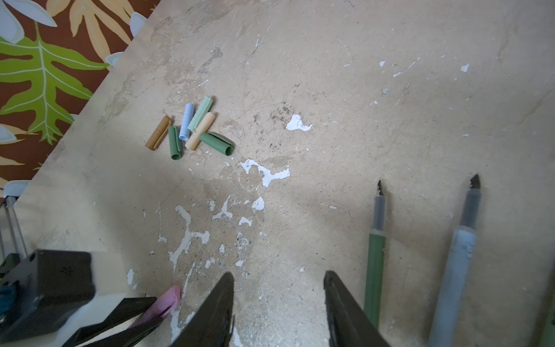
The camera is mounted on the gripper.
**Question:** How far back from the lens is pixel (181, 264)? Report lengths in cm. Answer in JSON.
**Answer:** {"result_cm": 22.3}

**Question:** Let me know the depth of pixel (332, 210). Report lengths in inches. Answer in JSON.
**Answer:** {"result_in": 7.2}

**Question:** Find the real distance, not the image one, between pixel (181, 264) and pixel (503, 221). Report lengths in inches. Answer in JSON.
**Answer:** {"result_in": 11.4}

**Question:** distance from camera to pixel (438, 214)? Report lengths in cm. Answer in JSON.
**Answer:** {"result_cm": 15.2}

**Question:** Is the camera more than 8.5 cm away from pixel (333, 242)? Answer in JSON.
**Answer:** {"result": true}

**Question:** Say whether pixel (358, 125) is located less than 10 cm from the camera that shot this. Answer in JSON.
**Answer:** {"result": false}

